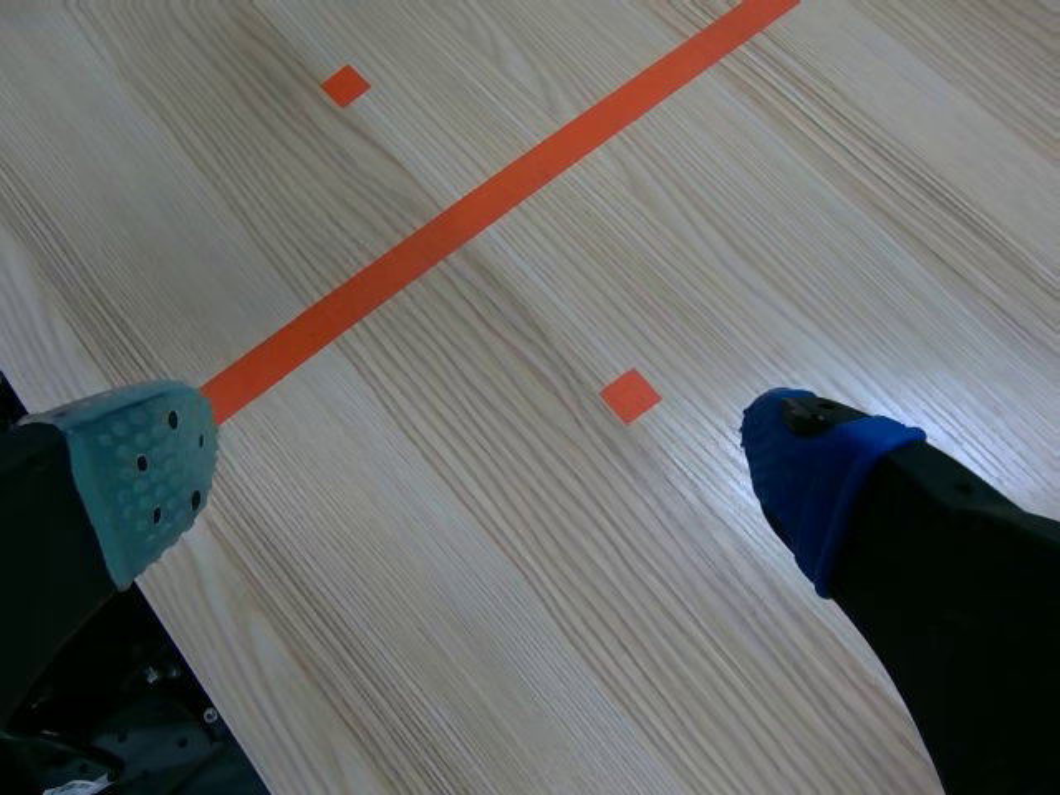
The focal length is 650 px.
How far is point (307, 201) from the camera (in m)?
0.314
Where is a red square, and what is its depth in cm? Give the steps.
Pixel: (631, 396)
Edges: (613, 409), (646, 382)
Size in pixels = √((646 − 613)² + (409 − 382)²) = 43 px
Physical size ≈ 1.9 cm
Distance = focal length × physical size / size in pixels = 650 × 1.9 / 43 = 28.7 cm
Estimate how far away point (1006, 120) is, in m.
0.326
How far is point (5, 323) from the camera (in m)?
0.296
